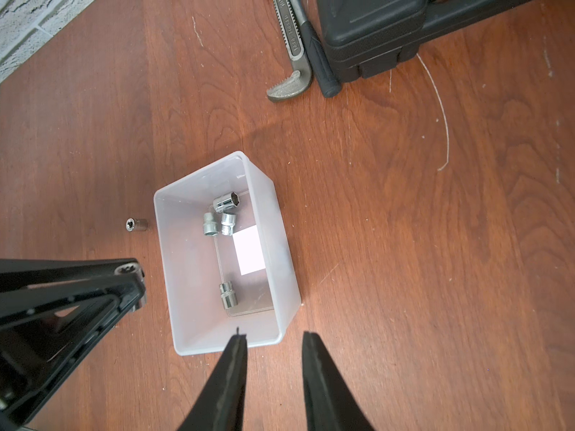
**distance camera the surface at 322,95**
Maybe 9.9 in.

**how far apart the surface at 277,300 and the surface at 80,217**
Just about 15.8 in.

**Camera distance of the surface at 76,90?**
About 16.7 in from the camera.

**From where this photo was taken, how far away is the surface at 30,129?**
Around 19.2 in.

**How far is the surface at 30,129 to the surface at 76,90?**
Looks like 7.0 in.

